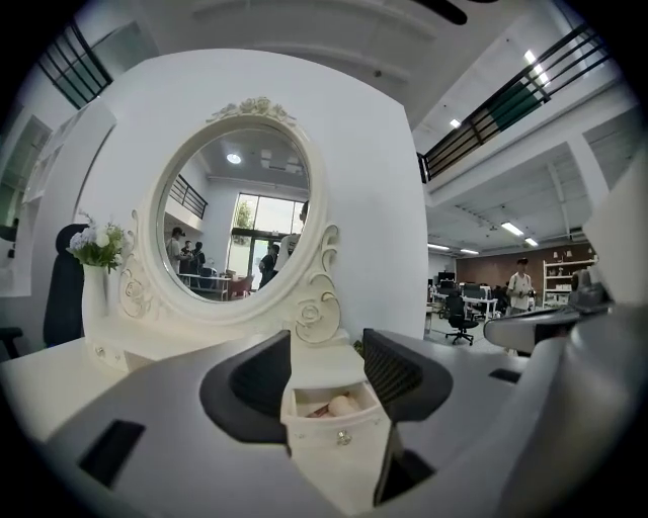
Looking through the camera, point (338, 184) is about 46 cm away.
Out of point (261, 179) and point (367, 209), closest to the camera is point (261, 179).
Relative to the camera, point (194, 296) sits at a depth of 32 cm.
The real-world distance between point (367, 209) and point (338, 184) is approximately 12 cm.
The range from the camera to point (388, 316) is 45 cm.
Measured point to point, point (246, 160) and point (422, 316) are 80 cm apart.
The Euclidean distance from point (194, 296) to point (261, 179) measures 38 cm.
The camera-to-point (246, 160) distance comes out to 40 cm.
